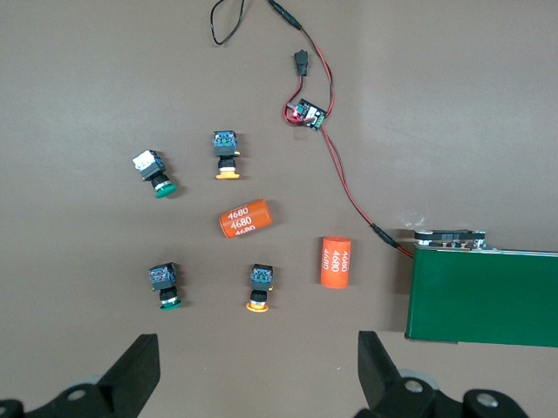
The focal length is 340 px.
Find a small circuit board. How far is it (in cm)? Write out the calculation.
Location: (307, 112)
Opposite edges: (294, 106), (322, 122)
Apparent size = √((322 − 294)² + (122 − 106)²) = 32 px
Real size ≈ 5.2 cm
Distance = focal length × real size / apparent size = 340 × 5.2 / 32 = 55.2 cm
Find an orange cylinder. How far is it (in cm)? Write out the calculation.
Location: (250, 217)
Opposite edges: (222, 227), (268, 210)
Apparent size = √((268 − 222)² + (227 − 210)²) = 49 px
Real size ≈ 8.2 cm
Distance = focal length × real size / apparent size = 340 × 8.2 / 49 = 56.9 cm
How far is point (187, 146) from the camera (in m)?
0.583
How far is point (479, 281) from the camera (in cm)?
52.2
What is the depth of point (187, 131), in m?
0.579
